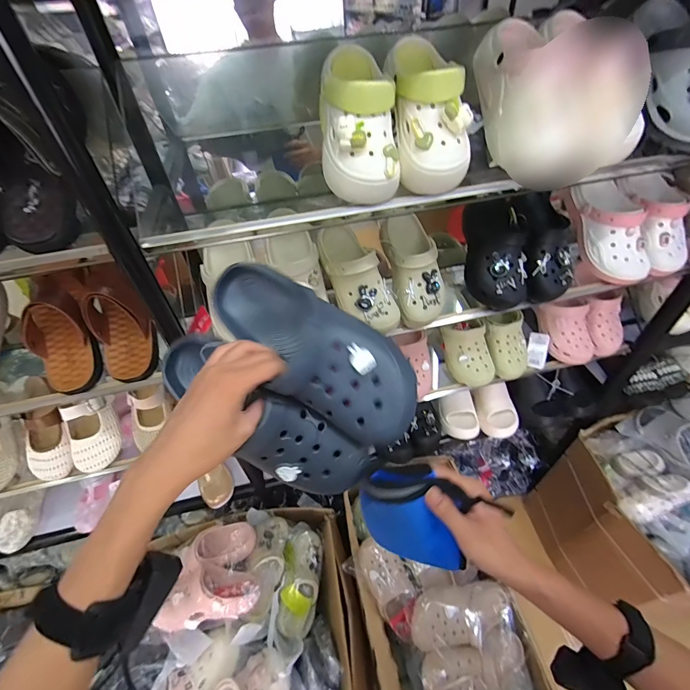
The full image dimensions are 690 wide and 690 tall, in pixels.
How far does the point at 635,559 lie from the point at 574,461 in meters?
0.289

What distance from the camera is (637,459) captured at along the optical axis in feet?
3.500

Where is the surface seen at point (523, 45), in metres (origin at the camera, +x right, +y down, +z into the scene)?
(0.273, -0.459, 0.544)

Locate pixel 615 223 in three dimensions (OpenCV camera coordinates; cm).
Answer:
(54.0, -24.3, 71.0)

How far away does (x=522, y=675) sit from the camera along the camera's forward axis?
0.805 m

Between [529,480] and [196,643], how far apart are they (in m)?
1.340

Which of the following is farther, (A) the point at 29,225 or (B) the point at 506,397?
(B) the point at 506,397

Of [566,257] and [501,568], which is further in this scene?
[566,257]

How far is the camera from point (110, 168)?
52.8cm

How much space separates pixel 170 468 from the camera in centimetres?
30.2

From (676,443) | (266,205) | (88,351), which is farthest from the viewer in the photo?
(676,443)

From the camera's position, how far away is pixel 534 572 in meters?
0.368

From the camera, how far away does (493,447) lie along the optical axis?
4.752 feet

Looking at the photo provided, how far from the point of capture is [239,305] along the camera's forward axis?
0.393 m

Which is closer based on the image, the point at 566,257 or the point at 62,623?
the point at 62,623

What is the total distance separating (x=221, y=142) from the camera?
1.256 meters

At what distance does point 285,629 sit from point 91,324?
848 millimetres

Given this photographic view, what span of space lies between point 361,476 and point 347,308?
35.1 cm

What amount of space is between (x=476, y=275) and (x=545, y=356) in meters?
0.392

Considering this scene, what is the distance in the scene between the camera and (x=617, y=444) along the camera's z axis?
45.82 inches

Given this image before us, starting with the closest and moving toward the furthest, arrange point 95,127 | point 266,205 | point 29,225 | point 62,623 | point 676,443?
point 62,623 < point 29,225 < point 95,127 < point 266,205 < point 676,443

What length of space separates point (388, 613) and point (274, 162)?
1418 mm

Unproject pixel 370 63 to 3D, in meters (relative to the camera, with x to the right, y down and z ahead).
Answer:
(0.036, -0.402, 0.508)
